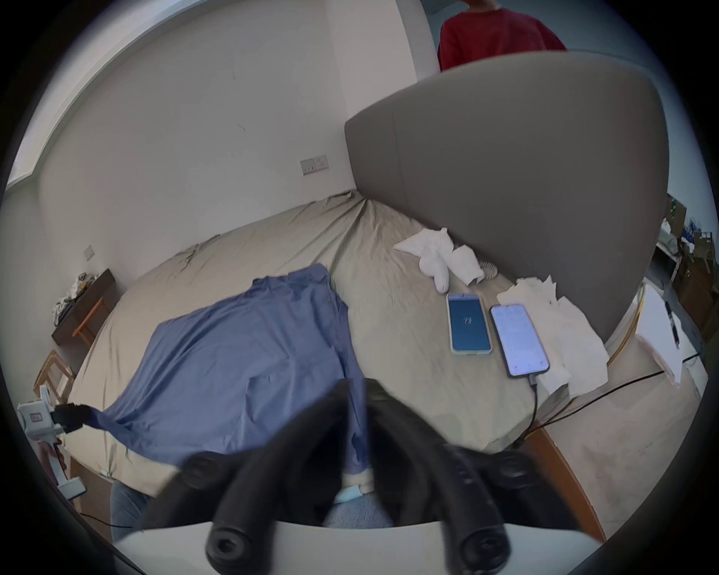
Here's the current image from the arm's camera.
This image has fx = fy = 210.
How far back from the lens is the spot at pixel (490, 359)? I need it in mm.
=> 293 millimetres
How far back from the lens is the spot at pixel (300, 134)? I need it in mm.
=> 1087 millimetres
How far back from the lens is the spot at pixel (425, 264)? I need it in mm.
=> 505 millimetres
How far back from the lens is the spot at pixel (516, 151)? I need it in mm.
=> 263 millimetres
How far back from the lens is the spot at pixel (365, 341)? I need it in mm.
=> 375 millimetres
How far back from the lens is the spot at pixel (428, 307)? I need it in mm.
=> 415 millimetres
